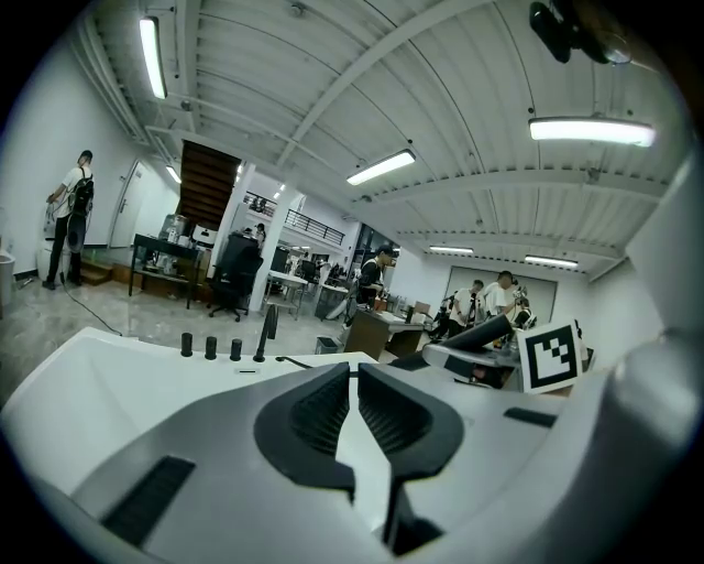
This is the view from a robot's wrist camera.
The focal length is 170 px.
Does the camera see the spot at pixel x=447, y=239 at a greater distance than the spot at pixel x=271, y=231? Return a boolean.
true
closer one? the spot at pixel x=413, y=348 / the spot at pixel x=347, y=162
the spot at pixel x=413, y=348
Guess how far the spot at pixel x=359, y=159 is from the lens. (in m)
about 2.33 metres
Can you tell me which is farther away, the spot at pixel x=204, y=257 or the spot at pixel x=360, y=355?
the spot at pixel x=204, y=257
